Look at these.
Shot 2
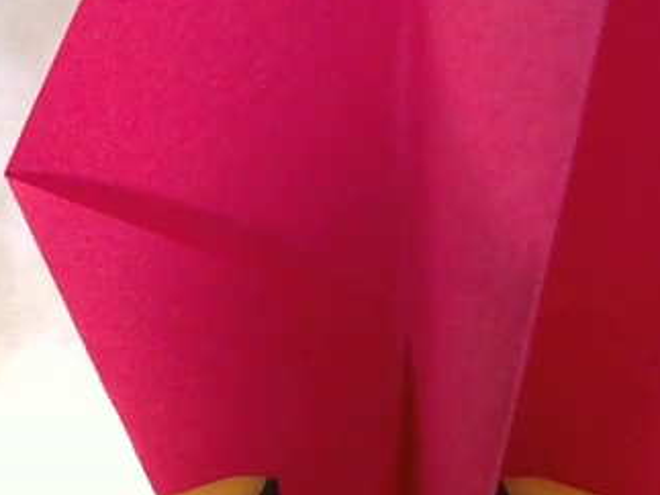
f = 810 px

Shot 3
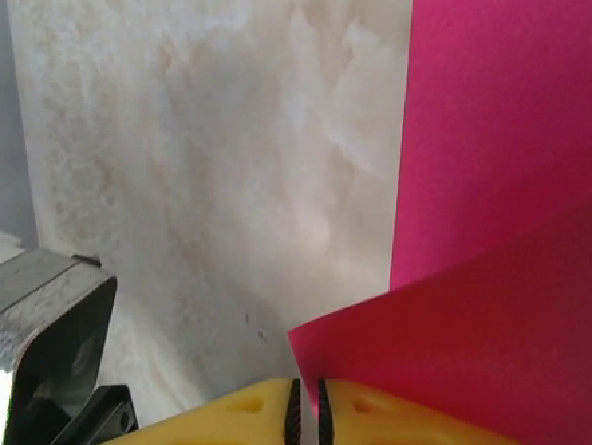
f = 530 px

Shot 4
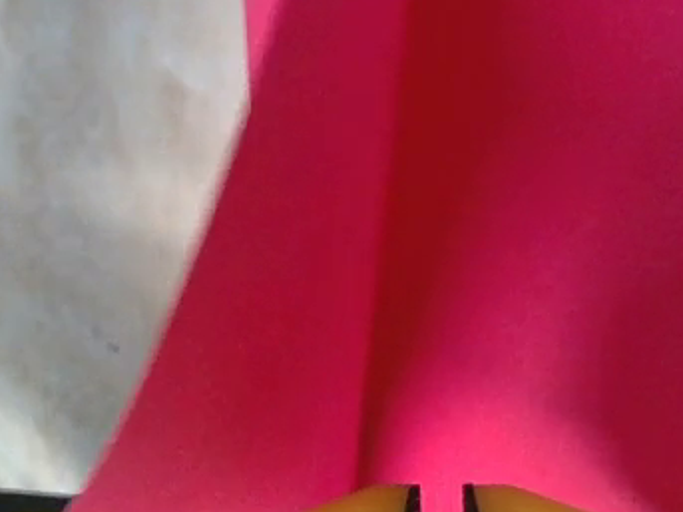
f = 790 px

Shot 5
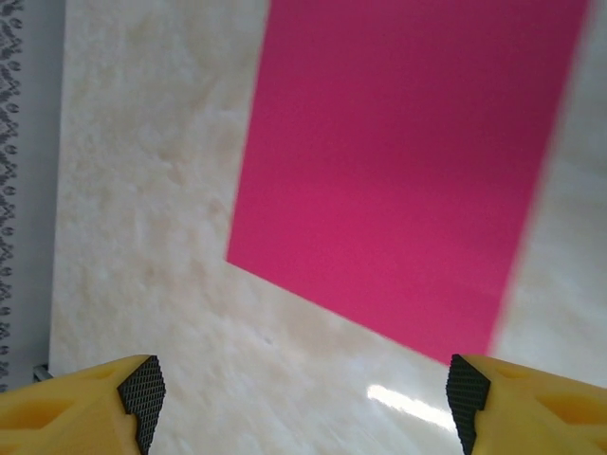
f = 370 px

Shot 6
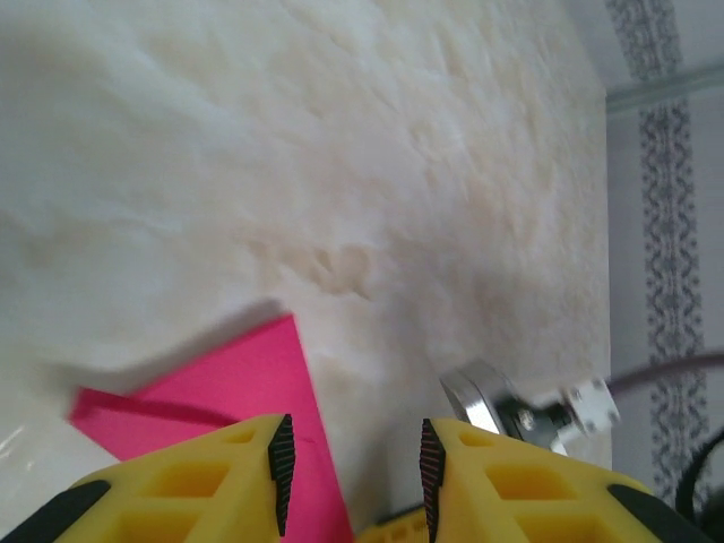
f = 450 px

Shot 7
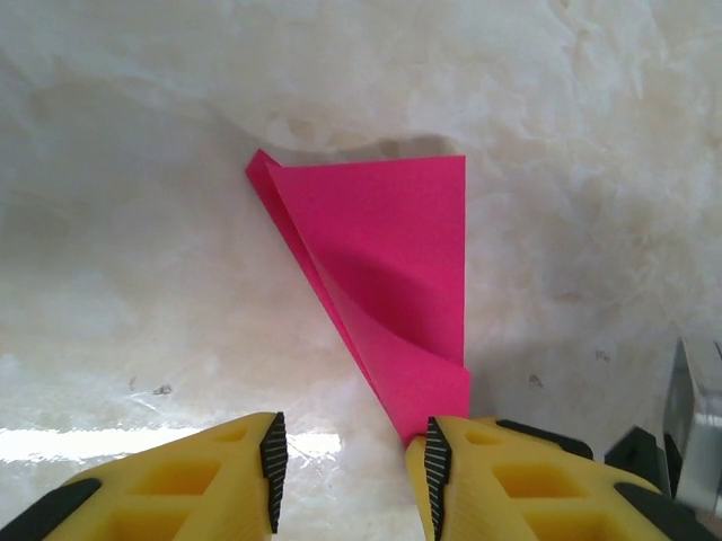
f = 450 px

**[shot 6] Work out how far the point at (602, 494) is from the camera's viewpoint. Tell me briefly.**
Approximately 6.2 centimeters.

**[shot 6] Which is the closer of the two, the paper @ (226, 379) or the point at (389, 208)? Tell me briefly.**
The paper @ (226, 379), I think.

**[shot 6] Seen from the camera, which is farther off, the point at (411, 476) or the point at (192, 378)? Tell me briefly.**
the point at (411, 476)

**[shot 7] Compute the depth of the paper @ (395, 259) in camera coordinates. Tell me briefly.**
Depth: 17.6 centimeters.

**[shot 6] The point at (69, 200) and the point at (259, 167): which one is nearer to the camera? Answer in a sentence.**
I'd say the point at (69, 200).

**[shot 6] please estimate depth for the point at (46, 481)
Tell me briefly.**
Somewhere near 12.3 centimeters.

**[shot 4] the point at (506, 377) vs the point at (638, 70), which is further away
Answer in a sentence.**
I think the point at (506, 377).

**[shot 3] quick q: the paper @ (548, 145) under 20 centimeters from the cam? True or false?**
True

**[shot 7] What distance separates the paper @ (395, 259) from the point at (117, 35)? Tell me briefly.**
About 11.7 centimeters, straight-line.

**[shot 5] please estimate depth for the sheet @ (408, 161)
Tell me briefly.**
Somewhere near 19.2 centimeters.

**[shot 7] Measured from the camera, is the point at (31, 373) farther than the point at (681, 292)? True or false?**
False

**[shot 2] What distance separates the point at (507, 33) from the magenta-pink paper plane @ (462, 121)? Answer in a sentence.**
I'd say 1.2 centimeters.

